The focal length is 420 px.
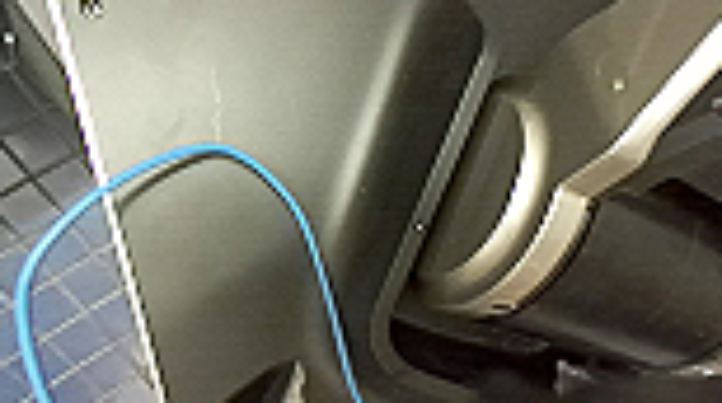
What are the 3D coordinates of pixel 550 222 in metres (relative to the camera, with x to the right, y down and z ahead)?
(0.078, 0.009, 0.173)

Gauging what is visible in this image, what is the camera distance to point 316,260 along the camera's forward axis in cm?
23.9

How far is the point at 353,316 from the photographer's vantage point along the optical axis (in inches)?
9.30

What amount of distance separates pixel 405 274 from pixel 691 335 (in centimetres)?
14.7

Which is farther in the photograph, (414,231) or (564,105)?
(414,231)

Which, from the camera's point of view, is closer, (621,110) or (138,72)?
(621,110)

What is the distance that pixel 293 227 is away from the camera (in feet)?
0.77

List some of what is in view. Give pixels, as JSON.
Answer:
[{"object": "blue cable", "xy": [321, 260]}]

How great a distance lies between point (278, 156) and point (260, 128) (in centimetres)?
1.8

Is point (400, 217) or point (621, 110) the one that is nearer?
point (621, 110)

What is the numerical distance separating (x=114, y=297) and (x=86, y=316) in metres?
0.04

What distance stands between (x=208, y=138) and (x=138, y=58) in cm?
4.9

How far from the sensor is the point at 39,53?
232 millimetres

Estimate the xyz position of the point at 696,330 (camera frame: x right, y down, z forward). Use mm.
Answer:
(169, 65, 210)

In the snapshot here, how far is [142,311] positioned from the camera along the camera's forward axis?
21.2 centimetres

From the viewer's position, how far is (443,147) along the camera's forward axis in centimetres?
21.9

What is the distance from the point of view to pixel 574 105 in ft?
0.56

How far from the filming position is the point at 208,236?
0.22 metres
